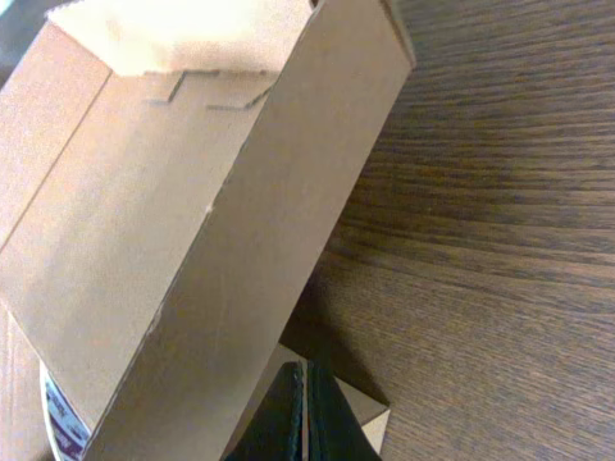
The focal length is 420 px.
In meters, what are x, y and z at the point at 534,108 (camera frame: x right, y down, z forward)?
(0.072, -0.039, 0.130)

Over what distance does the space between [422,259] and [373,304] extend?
2.9 cm

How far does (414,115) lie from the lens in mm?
158

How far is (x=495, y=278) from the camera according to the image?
140 mm

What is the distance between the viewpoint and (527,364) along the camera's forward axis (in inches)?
5.27

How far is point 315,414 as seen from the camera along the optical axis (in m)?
0.069

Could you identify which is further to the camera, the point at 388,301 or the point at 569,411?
the point at 388,301

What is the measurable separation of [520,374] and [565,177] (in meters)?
0.065

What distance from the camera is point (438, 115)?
152 millimetres

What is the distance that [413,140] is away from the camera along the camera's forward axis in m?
0.159

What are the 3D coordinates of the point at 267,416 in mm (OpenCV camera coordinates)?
(-7, 30, 67)

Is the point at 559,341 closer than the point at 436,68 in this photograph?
Yes

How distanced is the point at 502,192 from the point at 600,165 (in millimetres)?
28

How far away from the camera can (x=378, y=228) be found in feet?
0.559

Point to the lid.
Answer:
(156, 219)

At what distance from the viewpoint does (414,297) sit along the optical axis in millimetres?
160

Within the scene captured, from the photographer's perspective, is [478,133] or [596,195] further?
[478,133]
